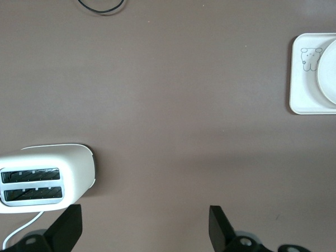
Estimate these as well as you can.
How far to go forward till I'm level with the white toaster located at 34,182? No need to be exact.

Around 31 cm.

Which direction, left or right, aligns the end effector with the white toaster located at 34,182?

Left.

